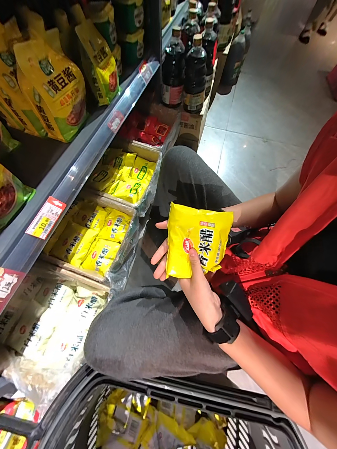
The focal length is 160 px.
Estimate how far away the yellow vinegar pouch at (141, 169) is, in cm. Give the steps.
Edges: (146, 159), (138, 180)
True size ≈ 10.0 cm
Size in the image = √((146 - 138)² + (180 - 159)²) = 22 px
Distance from the camera = focal length · true size / size in the image = 160 · 10.0 / 22 = 72.7 cm
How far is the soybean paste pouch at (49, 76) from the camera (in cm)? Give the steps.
Edges: (24, 15), (84, 123)
True size ≈ 28.6 cm
Size in the image = √((84 - 24)² + (123 - 15)²) = 124 px
Distance from the camera = focal length · true size / size in the image = 160 · 28.6 / 124 = 36.9 cm
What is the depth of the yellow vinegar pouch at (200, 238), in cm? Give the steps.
Edges: (183, 205), (183, 279)
True size ≈ 13.6 cm
Size in the image = 279 - 205 = 74 px
Distance from the camera = focal length · true size / size in the image = 160 · 13.6 / 74 = 29.4 cm
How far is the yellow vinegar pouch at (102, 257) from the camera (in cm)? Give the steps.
Edges: (109, 240), (93, 270)
True size ≈ 12.6 cm
Size in the image = √((109 - 93)² + (270 - 240)²) = 34 px
Distance from the camera = focal length · true size / size in the image = 160 · 12.6 / 34 = 59.3 cm
